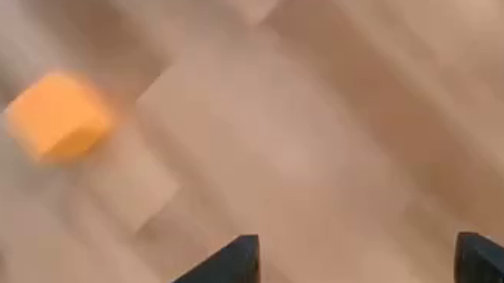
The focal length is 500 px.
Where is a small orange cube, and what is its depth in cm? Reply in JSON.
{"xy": [57, 115], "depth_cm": 23.3}
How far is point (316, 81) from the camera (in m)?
0.25
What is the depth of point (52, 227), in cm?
26.6
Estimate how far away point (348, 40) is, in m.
0.25
